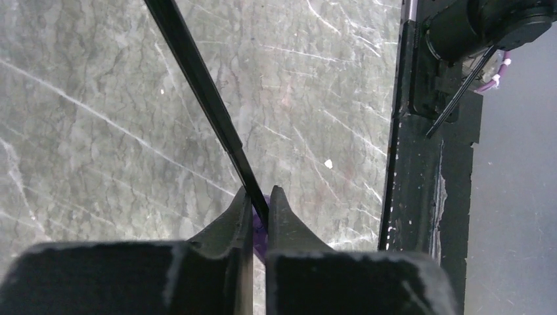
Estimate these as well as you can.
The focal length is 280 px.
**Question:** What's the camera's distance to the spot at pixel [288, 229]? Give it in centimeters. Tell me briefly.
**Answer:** 8.8 centimeters from the camera.

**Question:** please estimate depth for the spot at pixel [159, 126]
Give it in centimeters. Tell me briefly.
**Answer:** Estimated at 26.2 centimeters.

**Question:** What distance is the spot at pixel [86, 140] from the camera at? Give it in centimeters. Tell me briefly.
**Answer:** Around 24.5 centimeters.

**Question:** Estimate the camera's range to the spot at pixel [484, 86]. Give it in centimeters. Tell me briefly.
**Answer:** Roughly 37.5 centimeters from the viewpoint.

